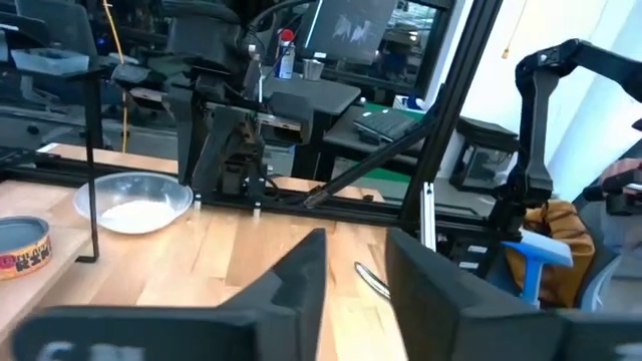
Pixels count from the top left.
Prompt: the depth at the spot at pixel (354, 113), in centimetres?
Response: ~120.2cm

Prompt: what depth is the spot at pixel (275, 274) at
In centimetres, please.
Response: ~7.2cm

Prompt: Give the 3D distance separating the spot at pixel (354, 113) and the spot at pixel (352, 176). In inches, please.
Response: ~24.9in

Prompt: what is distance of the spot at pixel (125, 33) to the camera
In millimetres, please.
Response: ~2772mm

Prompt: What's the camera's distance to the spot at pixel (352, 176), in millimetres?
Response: ~622mm

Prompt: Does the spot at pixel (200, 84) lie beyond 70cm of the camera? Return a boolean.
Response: False

